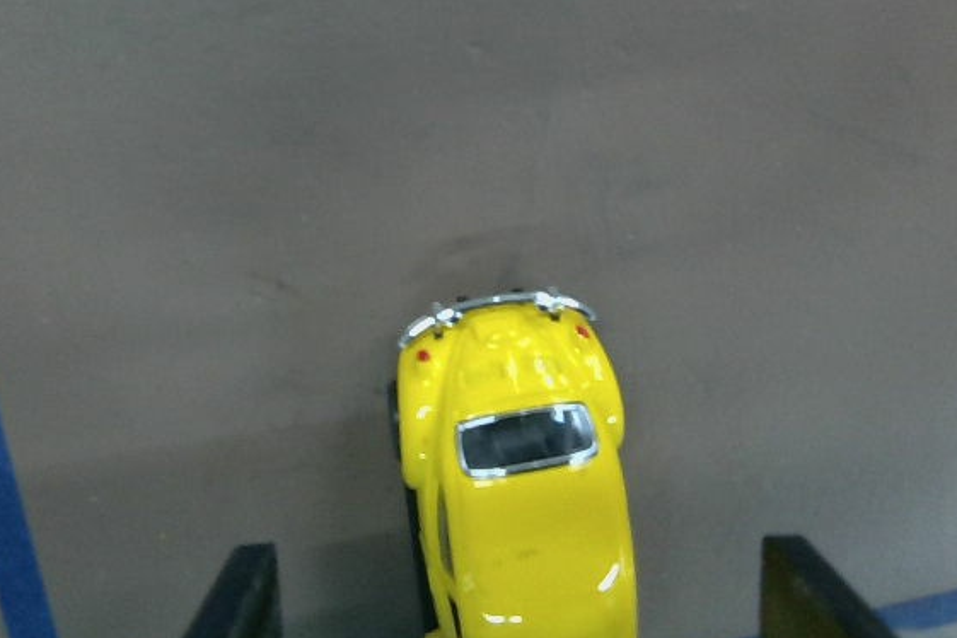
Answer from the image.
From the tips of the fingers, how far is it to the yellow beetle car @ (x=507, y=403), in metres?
0.037 metres
